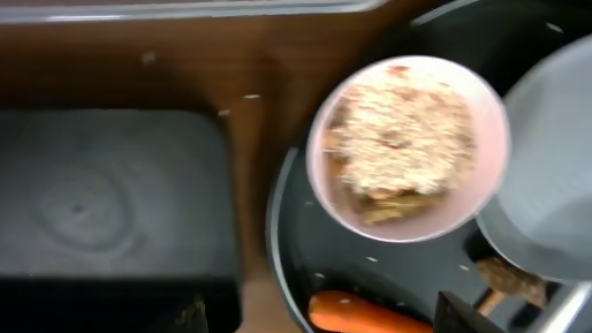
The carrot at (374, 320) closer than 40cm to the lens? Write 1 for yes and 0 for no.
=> 1
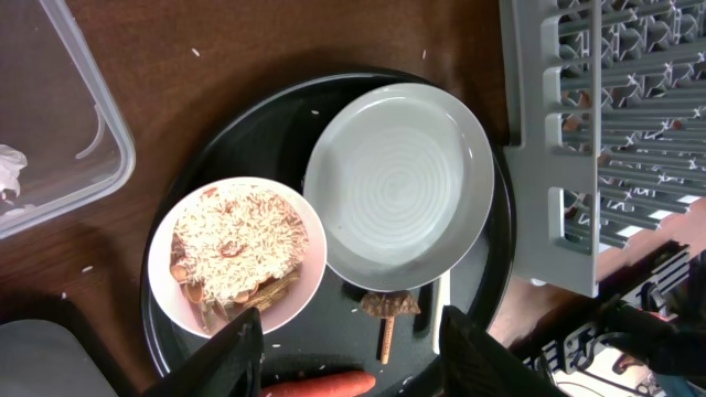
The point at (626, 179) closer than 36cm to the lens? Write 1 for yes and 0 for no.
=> 0
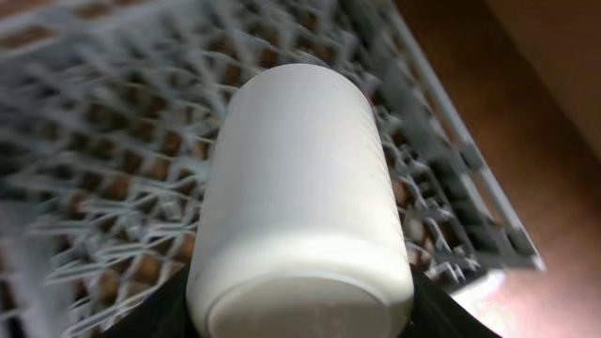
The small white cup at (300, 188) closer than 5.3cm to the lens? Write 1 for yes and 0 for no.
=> 0
